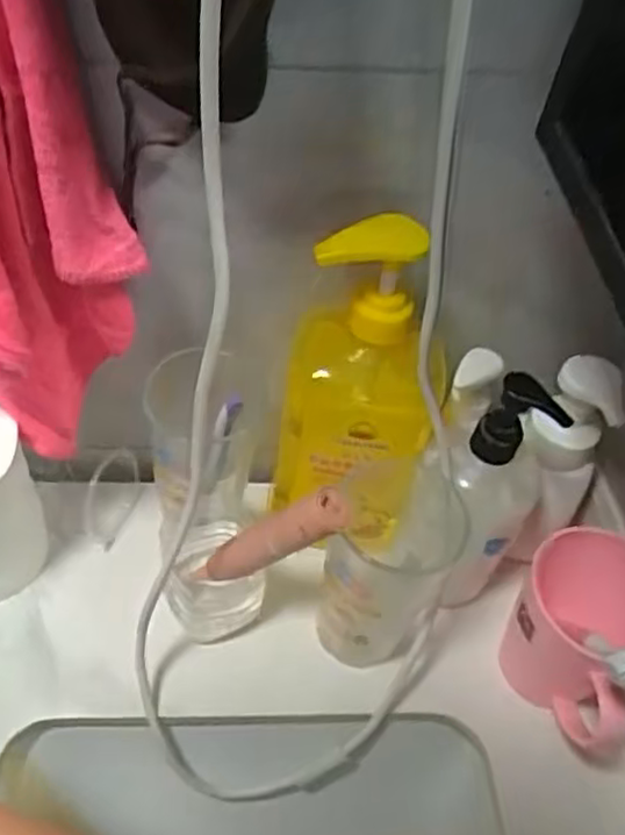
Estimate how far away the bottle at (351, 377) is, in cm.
50.1
